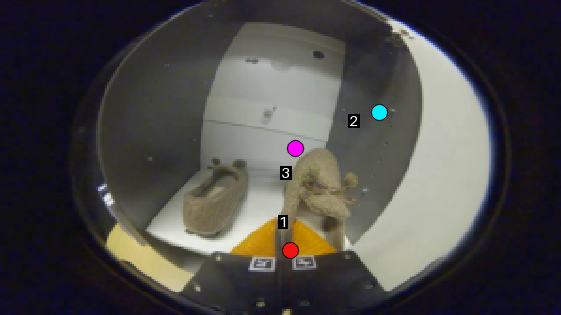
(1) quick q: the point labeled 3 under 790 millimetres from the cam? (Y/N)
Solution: Y
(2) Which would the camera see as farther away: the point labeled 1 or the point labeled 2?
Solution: The point labeled 2
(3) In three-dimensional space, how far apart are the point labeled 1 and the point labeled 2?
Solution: 260 millimetres
